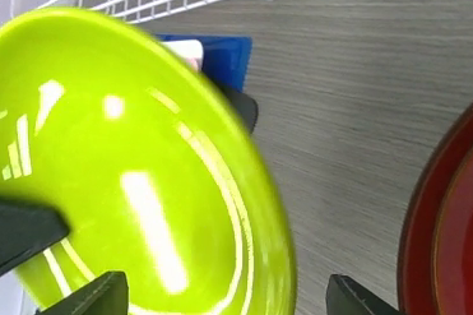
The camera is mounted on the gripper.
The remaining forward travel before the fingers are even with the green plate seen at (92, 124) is 2.6 inches.
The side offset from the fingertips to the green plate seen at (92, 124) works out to 2.0 inches left.
